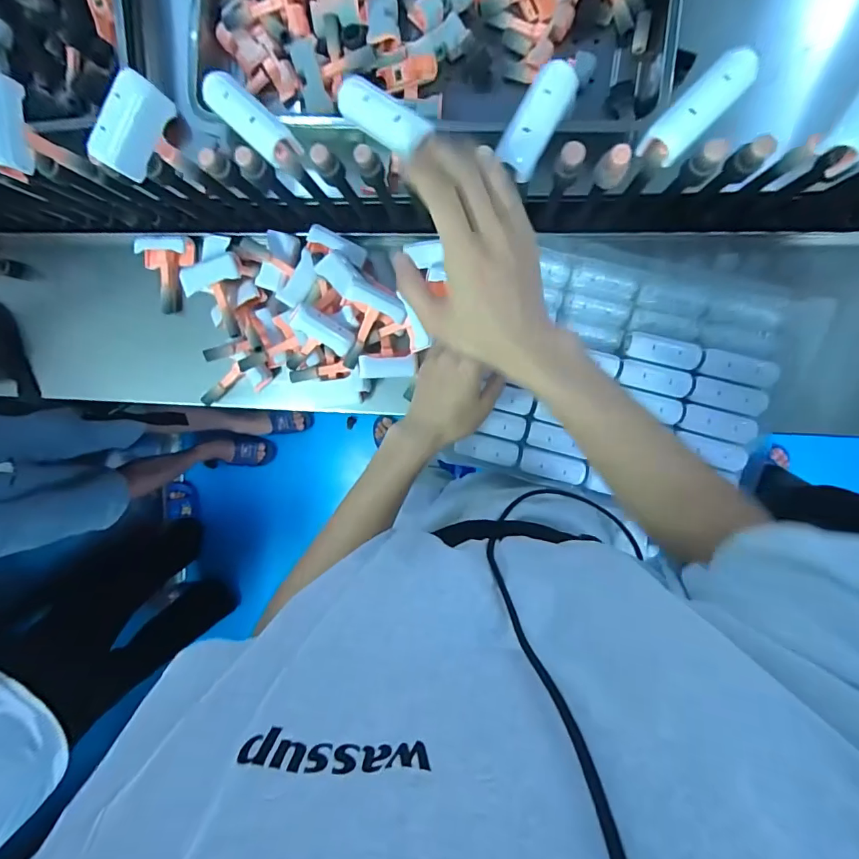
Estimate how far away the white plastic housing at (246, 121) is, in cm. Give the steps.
Edge pixels: (207, 74), (300, 157)
Physical span: about 10.1 cm
Span in the image = sqrt((300 - 207)^2 + (157 - 74)^2) = 125 px
Focal length: about 450 px
Distance from the camera = focal length * physical span / span in the image = 450 * 10.1 / 125 = 36.4 cm
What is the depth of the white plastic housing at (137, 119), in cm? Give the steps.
Edge pixels: (150, 81), (107, 168)
Physical span: about 8.3 cm
Span in the image = sqrt((150 - 107)^2 + (168 - 81)^2) = 97 px
Distance from the camera = focal length * physical span / span in the image = 450 * 8.3 / 97 = 38.5 cm
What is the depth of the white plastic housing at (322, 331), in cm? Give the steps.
Edge pixels: (291, 312), (352, 348)
Physical span: about 8.7 cm
Span in the image = sqrt((352 - 291)^2 + (348 - 312)^2) = 71 px
Distance from the camera = focal length * physical span / span in the image = 450 * 8.7 / 71 = 55.1 cm
